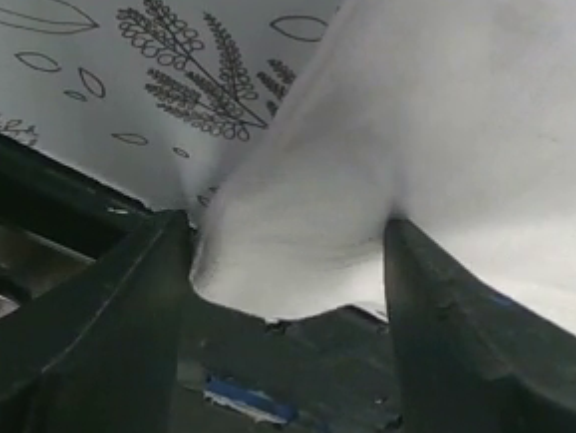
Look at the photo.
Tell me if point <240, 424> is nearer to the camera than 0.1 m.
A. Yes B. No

B

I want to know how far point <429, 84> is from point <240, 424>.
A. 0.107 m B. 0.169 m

B

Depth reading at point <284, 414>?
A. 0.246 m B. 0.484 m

A

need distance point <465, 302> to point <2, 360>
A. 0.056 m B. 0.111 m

A

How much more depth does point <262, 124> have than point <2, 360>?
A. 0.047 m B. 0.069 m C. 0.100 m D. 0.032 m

A

